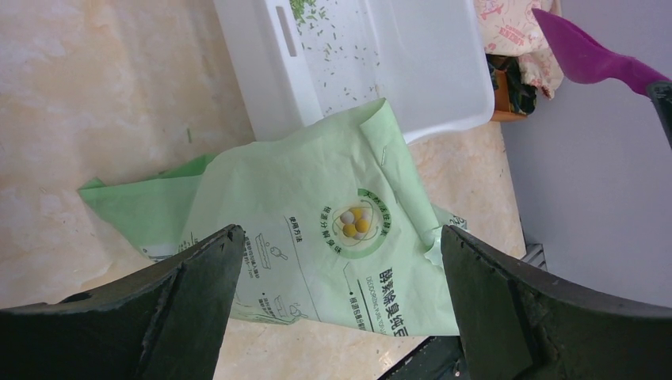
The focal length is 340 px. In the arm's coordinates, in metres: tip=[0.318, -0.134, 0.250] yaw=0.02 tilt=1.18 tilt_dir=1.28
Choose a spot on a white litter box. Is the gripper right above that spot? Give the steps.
White litter box: pixel (369, 49)
Spot straight below the gripper: (252, 242)
Gap right in the image ≈ 0.223 m
Gap up in the image ≈ 0.304 m
Image right, in the arm's axes = (cos(yaw), sin(yaw)) = (cos(0.02), sin(0.02)) = (1.000, 0.020)
Image up, in the arm's axes = (-sin(yaw), cos(yaw)) = (-0.020, 1.000)
Move = gap right · image right + gap up · image up = 0.223 · (1.000, 0.020) + 0.304 · (-0.020, 1.000) = (0.217, 0.308) m
New position = tip + move = (0.318, -0.134) + (0.217, 0.308) = (0.535, 0.174) m
Length of the move = √(0.217² + 0.308²) = 0.377 m
Lined up (within 0.02 m)? 0.377 ≥ 0.02, so no
